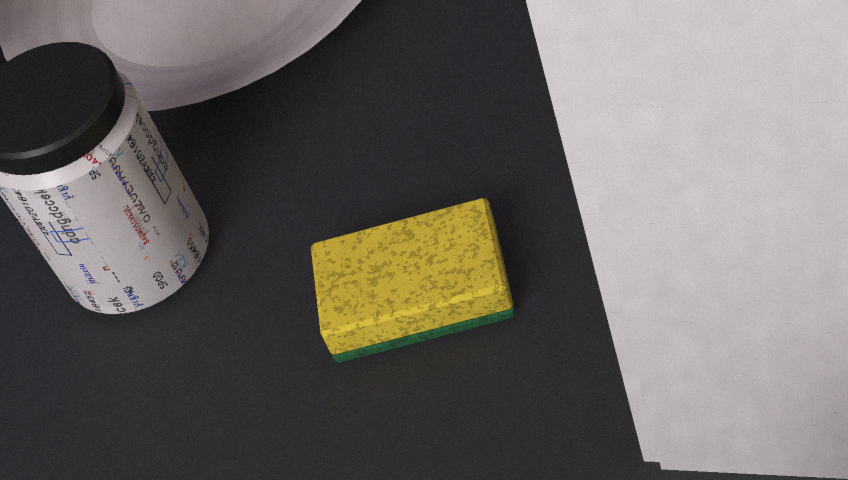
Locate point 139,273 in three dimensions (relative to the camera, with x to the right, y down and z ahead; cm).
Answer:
(-13.8, 1.6, 74.4)

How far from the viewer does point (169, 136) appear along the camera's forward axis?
0.844m

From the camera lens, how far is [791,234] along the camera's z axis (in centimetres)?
50.4

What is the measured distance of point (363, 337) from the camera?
0.706 metres

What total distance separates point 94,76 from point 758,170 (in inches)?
13.36

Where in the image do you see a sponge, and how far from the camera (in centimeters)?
(411,280), 70.7 centimeters

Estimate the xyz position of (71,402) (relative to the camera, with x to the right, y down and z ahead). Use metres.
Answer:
(-0.171, 0.079, 0.743)

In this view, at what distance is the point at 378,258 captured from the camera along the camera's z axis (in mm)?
720

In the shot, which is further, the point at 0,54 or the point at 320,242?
the point at 0,54

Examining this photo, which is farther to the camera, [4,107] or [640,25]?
[4,107]

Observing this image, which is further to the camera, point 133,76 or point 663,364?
point 133,76

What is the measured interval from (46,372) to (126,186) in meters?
0.115

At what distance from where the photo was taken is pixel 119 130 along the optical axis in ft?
2.289

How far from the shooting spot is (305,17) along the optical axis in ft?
2.834

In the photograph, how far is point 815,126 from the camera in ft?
1.512

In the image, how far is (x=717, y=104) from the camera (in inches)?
18.17

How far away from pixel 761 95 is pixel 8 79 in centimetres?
39.2
